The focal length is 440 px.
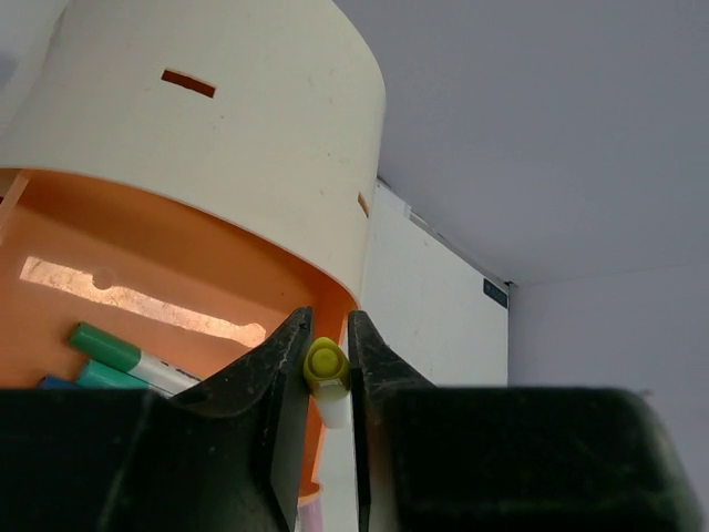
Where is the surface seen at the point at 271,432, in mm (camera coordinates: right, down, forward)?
(-12, 27, 73)

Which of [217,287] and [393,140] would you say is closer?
[217,287]

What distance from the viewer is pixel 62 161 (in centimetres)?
16.1

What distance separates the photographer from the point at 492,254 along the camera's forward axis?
0.88 metres

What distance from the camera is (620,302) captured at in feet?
2.79

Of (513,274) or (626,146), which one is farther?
(513,274)

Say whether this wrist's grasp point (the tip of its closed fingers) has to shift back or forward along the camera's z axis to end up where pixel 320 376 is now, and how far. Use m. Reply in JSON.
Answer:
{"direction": "back", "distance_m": 0.033}

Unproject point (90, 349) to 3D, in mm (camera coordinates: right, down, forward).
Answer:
(-116, 36, 195)

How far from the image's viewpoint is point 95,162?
16.2cm

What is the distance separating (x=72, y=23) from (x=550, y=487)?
25.1 centimetres

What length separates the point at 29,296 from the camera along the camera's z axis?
18.4 centimetres

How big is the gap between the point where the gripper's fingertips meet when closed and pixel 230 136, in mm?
95

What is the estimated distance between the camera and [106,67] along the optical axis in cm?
18.0

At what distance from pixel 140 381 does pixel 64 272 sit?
6.1 centimetres

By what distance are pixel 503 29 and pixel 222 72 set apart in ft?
1.13

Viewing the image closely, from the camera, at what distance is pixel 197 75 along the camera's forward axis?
18.9 cm

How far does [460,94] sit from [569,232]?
38.1 cm

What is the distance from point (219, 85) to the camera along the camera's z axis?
0.630 feet

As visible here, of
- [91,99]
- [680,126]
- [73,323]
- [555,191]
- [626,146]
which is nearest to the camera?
[91,99]

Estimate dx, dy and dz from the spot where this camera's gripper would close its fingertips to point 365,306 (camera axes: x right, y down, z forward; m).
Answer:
(0.031, 0.034, 0.458)

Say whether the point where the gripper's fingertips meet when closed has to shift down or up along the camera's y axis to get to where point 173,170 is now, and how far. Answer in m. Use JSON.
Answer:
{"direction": "up", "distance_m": 0.056}

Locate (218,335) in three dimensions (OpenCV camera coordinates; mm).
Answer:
(-72, 37, 244)

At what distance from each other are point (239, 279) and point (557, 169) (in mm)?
521

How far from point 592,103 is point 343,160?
0.40 meters

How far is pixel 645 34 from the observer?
0.41 m

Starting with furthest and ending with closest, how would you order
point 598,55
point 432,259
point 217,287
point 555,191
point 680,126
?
point 432,259 > point 555,191 > point 680,126 > point 598,55 > point 217,287
